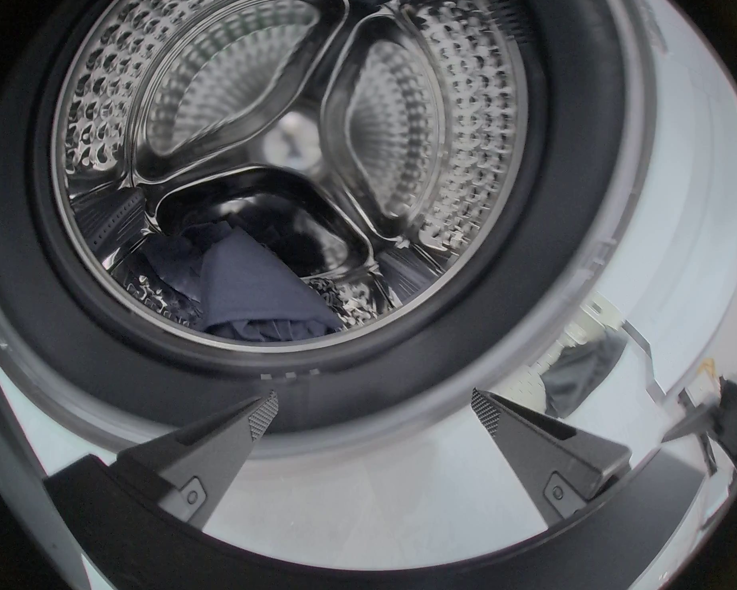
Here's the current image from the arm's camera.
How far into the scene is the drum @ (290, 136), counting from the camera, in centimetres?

21.5 centimetres

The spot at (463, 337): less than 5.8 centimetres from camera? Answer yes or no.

no

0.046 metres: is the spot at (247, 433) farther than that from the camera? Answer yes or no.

yes

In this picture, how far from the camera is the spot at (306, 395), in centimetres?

13.4 centimetres

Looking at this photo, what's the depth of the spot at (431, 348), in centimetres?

14.4 centimetres

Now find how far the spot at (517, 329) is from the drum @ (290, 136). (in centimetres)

31.3 centimetres

